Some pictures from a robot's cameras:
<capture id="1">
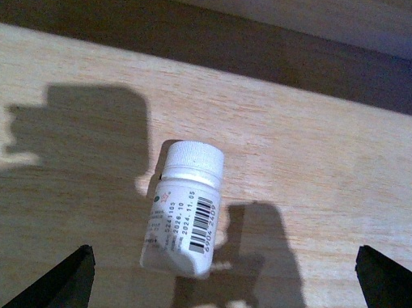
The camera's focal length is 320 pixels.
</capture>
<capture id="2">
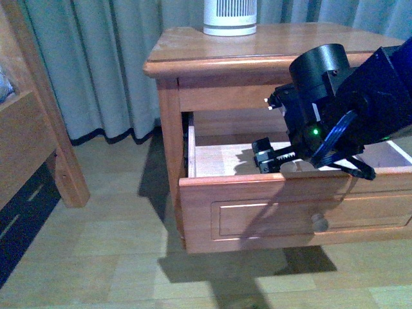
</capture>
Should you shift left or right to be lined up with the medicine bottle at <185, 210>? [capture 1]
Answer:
Left.
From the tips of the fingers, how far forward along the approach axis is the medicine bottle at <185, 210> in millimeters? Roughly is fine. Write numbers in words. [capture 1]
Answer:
Thirty-one millimetres.
